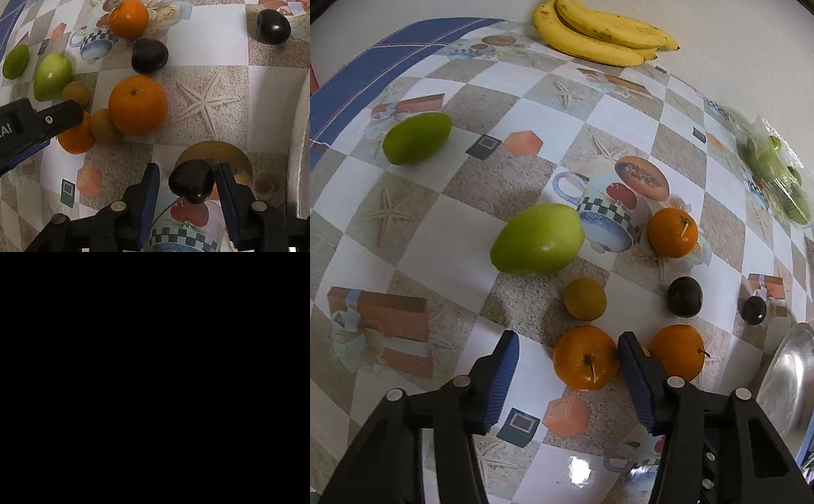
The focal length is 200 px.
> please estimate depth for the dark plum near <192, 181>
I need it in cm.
approximately 11.3 cm
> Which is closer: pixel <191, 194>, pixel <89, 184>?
pixel <191, 194>
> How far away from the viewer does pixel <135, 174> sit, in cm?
approximately 15.0 cm
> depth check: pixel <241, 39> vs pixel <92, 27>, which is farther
pixel <92, 27>
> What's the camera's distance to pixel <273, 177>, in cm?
approximately 11.0 cm
